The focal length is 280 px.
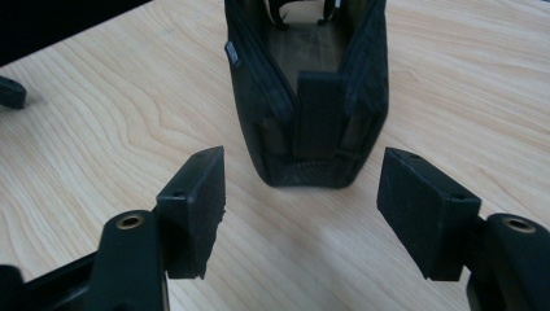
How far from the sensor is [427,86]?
219mm

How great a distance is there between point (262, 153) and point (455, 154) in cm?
12.6

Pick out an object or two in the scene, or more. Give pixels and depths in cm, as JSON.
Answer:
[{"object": "black pouch", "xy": [311, 110], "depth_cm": 11.5}]

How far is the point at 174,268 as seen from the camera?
7.2 centimetres

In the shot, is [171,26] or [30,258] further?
[171,26]

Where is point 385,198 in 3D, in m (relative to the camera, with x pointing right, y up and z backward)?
(0.038, -0.015, -0.097)

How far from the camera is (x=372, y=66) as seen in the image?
4.98 inches

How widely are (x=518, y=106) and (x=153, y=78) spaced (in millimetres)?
288

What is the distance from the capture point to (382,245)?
0.481ft

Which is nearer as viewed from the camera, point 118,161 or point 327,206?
point 327,206

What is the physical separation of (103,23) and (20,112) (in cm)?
14.5

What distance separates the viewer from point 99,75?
10.22 inches

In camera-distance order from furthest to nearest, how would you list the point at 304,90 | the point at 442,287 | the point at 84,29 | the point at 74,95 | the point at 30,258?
1. the point at 84,29
2. the point at 74,95
3. the point at 30,258
4. the point at 442,287
5. the point at 304,90

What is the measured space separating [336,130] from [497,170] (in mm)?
121

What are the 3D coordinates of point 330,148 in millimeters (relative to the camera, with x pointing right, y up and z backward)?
(25, 3, -126)

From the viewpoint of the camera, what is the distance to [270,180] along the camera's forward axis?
16.4cm

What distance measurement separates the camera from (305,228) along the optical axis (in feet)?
0.510

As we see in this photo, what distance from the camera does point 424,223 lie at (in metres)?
0.075
